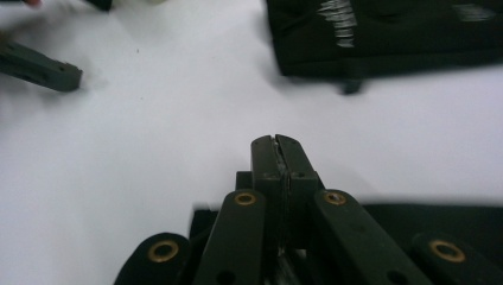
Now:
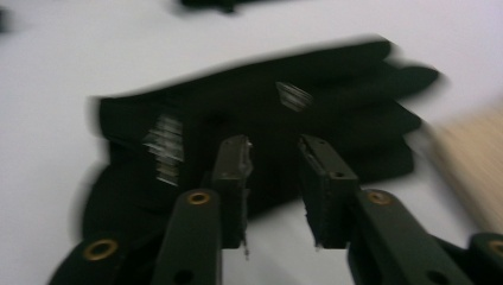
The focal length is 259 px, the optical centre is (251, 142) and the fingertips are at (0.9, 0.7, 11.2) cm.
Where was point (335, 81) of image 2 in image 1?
out of view
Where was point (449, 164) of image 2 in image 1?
out of view
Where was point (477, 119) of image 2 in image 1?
out of view
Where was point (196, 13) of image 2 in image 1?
[303, 87]
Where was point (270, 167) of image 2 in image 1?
out of view
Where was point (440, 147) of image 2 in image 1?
out of view
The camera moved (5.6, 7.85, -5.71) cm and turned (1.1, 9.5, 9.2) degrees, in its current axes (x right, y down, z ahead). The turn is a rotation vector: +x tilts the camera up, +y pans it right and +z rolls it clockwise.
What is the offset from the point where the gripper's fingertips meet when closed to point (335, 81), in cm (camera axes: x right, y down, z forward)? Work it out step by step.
Same point in image 1: out of view, so can't triangulate
Depth ≈ 17.9 cm
Right of the camera = (x − centre x) × depth / focal length = (335 − 251) × 17.9 / 259 = 5.8 cm
Down from the camera = (y − centre y) × depth / focal length = (81 − 142) × 17.9 / 259 = -4.2 cm
From the fingertips = (right, down, depth) − fingertips = (5.8, -4.2, 17.9) − (0.9, 0.7, 11.2) = (4.9, -4.9, 6.7) cm
Between the fingers? no
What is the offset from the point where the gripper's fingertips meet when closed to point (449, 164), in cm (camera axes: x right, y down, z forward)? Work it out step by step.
Same point in image 1: out of view, so can't triangulate
Depth ≈ 13.2 cm
Right of the camera = (x − centre x) × depth / focal length = (449 − 251) × 13.2 / 259 = 10.1 cm
Down from the camera = (y − centre y) × depth / focal length = (164 − 142) × 13.2 / 259 = 1.1 cm
From the fingertips = (right, down, depth) − fingertips = (10.1, 1.1, 13.2) − (0.9, 0.7, 11.2) = (9.2, 0.4, 2.0) cm
Between the fingers? no
